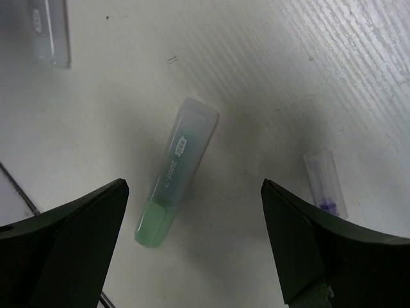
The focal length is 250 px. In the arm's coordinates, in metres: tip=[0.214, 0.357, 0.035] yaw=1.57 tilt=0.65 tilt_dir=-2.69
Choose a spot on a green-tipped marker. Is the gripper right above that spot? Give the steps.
Green-tipped marker: at (176, 173)
Spot straight below the gripper: (205, 173)
Offset right in the image ≈ -0.016 m
Offset up in the image ≈ 0.002 m
Image right, in the arm's axes = (cos(yaw), sin(yaw)) = (cos(1.57), sin(1.57)) = (0.001, 1.000)
Image up, in the arm's axes = (-sin(yaw), cos(yaw)) = (-1.000, 0.001)
Move = offset right · image right + offset up · image up = -0.016 · (0.001, 1.000) + 0.002 · (-1.000, 0.001) = (-0.002, -0.016) m
Target = tip + move = (0.214, 0.357) + (-0.002, -0.016) = (0.212, 0.341) m
Length of the move = √((-0.002)² + (-0.016)²) = 0.016 m
Lined up (within 0.02 m)? 0.016 < 0.02, so yes
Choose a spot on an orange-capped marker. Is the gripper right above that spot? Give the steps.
Orange-capped marker: at (48, 33)
Spot straight below the gripper: (205, 173)
Offset right in the image ≈ -0.102 m
Offset up in the image ≈ 0.088 m
Image right, in the arm's axes = (cos(yaw), sin(yaw)) = (cos(1.57), sin(1.57)) = (0.001, 1.000)
Image up, in the arm's axes = (-sin(yaw), cos(yaw)) = (-1.000, 0.001)
Move = offset right · image right + offset up · image up = -0.102 · (0.001, 1.000) + 0.088 · (-1.000, 0.001) = (-0.088, -0.102) m
Target = tip + move = (0.214, 0.357) + (-0.088, -0.102) = (0.126, 0.255) m
Length of the move = √((-0.088)² + (-0.102)²) = 0.135 m
Lined up (within 0.02 m)? 0.135 ≥ 0.02, so no
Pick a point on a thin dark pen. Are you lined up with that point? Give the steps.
Thin dark pen: at (21, 196)
Spot straight below the gripper: (205, 173)
Offset right in the image ≈ -0.188 m
Offset up in the image ≈ -0.049 m
Image right, in the arm's axes = (cos(yaw), sin(yaw)) = (cos(1.57), sin(1.57)) = (0.001, 1.000)
Image up, in the arm's axes = (-sin(yaw), cos(yaw)) = (-1.000, 0.001)
Move = offset right · image right + offset up · image up = -0.188 · (0.001, 1.000) + (-0.049) · (-1.000, 0.001) = (0.049, -0.188) m
Target = tip + move = (0.214, 0.357) + (0.049, -0.188) = (0.263, 0.169) m
Length of the move = √(0.049² + (-0.188)²) = 0.194 m
Lined up (within 0.02 m)? 0.194 ≥ 0.02, so no
